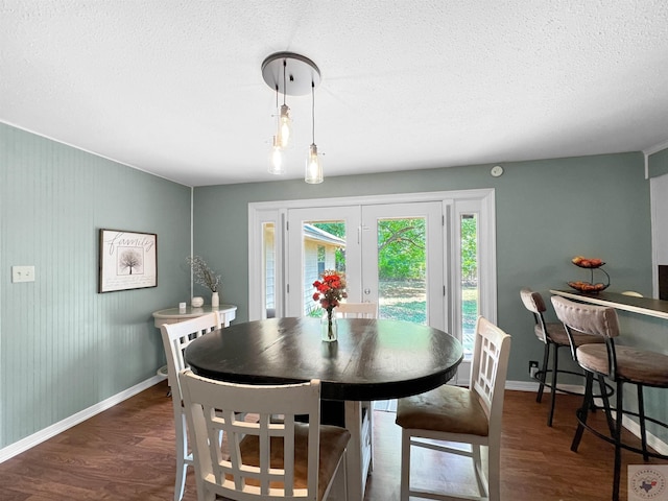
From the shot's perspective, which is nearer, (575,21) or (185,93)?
(575,21)

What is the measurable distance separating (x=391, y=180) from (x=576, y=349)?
84.4 inches

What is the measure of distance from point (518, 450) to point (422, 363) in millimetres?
1455

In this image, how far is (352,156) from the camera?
2855 millimetres

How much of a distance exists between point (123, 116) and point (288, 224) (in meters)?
1.89

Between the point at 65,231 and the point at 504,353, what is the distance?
3108 mm

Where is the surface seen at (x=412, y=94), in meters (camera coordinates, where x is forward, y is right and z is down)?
(1.79, 0.45, -0.89)

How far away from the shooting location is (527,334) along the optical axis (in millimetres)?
3029

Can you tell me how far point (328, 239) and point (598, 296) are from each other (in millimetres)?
2441

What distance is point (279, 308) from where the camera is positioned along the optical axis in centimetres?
364

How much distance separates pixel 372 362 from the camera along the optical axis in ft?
4.37

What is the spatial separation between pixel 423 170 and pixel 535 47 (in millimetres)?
1915

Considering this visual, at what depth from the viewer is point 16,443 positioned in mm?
2133

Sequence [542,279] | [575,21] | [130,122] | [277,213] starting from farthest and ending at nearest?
[277,213] > [542,279] > [130,122] > [575,21]

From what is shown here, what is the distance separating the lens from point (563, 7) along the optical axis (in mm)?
1165

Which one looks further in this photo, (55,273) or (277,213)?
(277,213)

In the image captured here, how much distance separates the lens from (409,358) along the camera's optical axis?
1.39m

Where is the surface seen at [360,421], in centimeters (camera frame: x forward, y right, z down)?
(140, 12, 76)

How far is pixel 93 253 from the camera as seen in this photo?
271 cm

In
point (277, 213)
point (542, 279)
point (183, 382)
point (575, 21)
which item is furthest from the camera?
point (277, 213)

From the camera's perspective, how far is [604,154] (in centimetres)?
288

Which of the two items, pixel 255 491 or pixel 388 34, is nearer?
pixel 255 491

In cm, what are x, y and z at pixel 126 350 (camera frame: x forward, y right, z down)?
(301, -197, 95)
